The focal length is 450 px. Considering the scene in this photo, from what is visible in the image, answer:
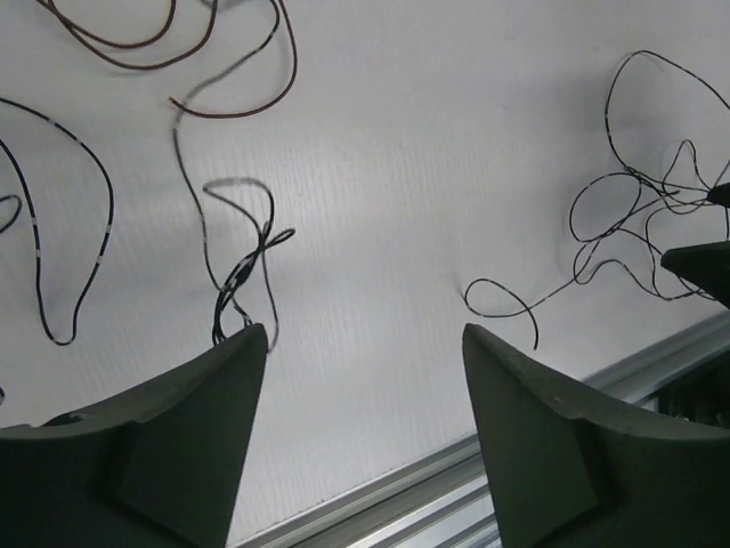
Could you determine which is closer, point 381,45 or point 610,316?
point 381,45

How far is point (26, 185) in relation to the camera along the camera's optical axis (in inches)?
7.47

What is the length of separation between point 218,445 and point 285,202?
0.532ft

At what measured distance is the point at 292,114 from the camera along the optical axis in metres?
0.23

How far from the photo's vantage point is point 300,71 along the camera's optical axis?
0.23m

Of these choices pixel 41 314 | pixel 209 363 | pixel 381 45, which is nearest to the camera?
pixel 209 363

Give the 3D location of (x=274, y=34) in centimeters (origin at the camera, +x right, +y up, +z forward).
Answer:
(-4.7, 12.4, 22.5)

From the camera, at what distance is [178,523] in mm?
80

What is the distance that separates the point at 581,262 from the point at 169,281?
0.981 ft

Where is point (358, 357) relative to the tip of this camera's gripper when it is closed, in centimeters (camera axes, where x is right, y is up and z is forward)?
(-0.4, -3.0, 12.7)

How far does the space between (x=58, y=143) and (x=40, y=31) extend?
0.146 feet

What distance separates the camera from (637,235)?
1.244 feet

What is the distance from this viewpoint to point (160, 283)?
0.22 m

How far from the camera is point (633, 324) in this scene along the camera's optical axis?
39.9 cm

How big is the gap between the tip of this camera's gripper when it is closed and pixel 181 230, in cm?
12.2

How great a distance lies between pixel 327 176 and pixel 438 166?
75 millimetres

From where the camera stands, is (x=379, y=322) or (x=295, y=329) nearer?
(x=295, y=329)

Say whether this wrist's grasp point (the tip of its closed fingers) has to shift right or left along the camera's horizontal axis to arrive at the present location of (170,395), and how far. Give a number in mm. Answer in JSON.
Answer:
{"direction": "left", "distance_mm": 36}

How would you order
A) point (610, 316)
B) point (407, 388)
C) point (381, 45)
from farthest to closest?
point (610, 316) > point (407, 388) > point (381, 45)

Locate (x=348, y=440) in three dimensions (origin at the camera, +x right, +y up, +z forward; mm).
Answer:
(-12, -101, 283)

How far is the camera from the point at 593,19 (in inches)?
12.54

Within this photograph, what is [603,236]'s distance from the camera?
36.1 centimetres

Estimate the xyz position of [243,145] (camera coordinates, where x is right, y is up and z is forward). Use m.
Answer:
(-0.063, 0.069, 0.227)

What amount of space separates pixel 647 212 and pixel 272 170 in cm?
32.5

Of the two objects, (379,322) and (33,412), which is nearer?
(33,412)

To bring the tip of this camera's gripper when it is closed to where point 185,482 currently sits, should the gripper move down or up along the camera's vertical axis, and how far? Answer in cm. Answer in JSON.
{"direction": "down", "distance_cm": 2.0}

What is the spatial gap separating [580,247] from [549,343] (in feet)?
0.26
